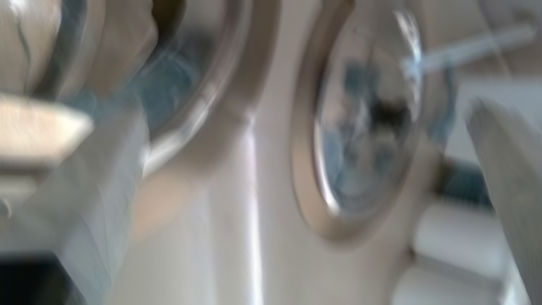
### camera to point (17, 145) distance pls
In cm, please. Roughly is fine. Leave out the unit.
18

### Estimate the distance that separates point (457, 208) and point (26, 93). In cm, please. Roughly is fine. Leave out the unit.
63

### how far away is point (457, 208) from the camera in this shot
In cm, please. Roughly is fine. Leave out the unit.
66

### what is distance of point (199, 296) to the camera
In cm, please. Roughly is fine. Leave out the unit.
30

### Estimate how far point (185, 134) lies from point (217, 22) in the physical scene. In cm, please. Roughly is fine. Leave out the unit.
7

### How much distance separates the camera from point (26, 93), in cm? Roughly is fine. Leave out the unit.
18

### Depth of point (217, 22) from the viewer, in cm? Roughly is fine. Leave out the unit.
26

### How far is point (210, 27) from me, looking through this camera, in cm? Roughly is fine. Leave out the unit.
26

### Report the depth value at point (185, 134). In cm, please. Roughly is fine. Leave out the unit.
26

